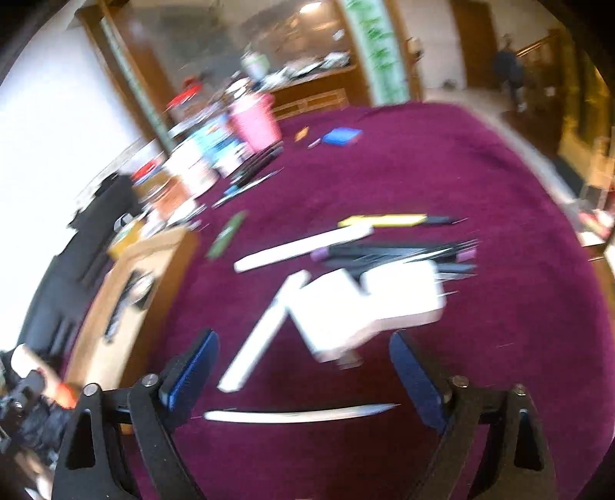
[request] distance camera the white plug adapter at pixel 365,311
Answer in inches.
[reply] It's roughly 6.6 in from the lens.
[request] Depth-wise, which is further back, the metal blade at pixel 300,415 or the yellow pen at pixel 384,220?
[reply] The yellow pen is farther.
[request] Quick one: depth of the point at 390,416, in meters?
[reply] Estimated at 0.132 m.
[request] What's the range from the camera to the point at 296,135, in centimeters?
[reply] I'd say 51.5 cm.
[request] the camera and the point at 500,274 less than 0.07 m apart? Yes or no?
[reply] No.
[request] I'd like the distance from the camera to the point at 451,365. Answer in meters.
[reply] Estimated at 0.137 m.
